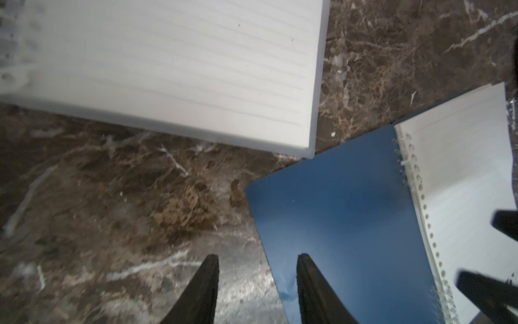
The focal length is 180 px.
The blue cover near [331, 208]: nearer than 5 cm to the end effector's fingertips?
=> No.
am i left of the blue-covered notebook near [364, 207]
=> Yes.
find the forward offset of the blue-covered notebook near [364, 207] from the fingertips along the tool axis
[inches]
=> 2.6 in.
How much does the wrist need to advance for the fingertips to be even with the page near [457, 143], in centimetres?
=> 11.0 cm.
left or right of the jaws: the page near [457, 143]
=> Right.
